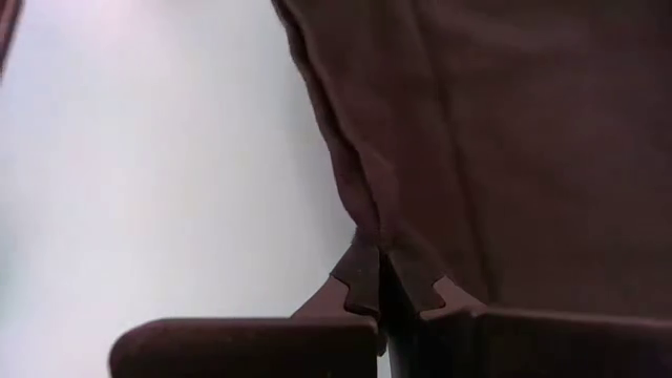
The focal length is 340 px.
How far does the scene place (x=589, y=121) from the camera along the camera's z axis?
0.17 m

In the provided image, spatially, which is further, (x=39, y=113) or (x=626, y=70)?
(x=39, y=113)

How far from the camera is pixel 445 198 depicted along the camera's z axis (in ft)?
0.53

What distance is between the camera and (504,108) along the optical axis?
0.17 m

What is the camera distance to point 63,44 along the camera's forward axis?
0.902 ft

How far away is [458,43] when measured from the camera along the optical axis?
0.18 m

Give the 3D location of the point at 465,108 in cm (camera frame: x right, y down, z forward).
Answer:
(6.5, -4.2, 17.4)

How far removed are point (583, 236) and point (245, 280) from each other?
0.555 feet

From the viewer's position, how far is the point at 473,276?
14.9 cm

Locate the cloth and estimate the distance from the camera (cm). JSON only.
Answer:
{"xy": [504, 137], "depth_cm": 16.9}

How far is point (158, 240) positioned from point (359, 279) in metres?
0.18

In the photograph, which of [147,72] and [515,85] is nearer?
[515,85]

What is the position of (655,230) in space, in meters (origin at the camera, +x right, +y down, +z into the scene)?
(0.138, 0.018, 0.147)

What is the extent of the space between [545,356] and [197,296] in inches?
7.46

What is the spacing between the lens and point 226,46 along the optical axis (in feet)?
0.83

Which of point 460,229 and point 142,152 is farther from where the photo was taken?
point 142,152

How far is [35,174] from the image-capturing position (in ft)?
0.79
